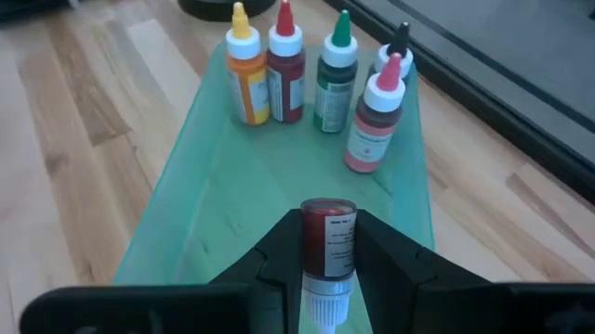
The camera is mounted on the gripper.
Work out how far the small dark red bottle at 327,243 is from the camera's viewpoint.
=> 93mm
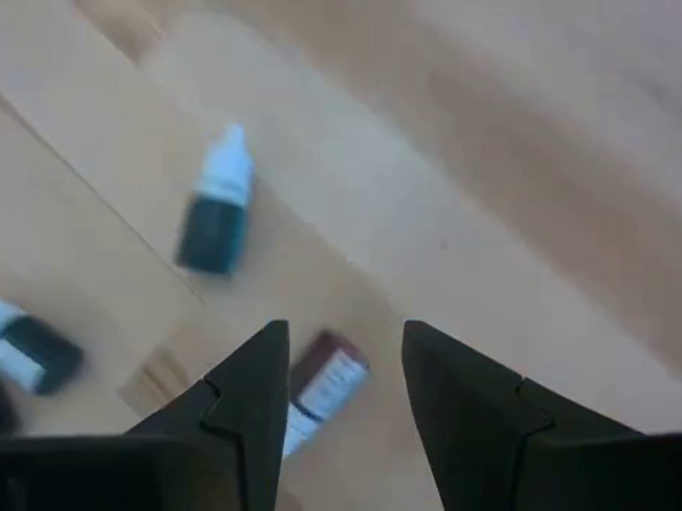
Work out how far the point at 307,462 is from the camera's viewpoint.
=> 150mm
